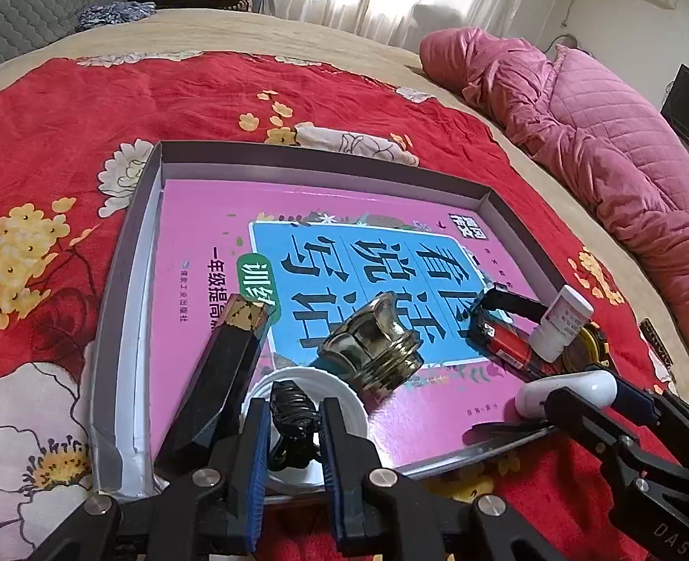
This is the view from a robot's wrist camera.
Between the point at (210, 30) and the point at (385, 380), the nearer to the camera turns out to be the point at (385, 380).
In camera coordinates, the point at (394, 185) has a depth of 0.302 m.
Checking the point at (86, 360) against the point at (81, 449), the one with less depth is the point at (81, 449).
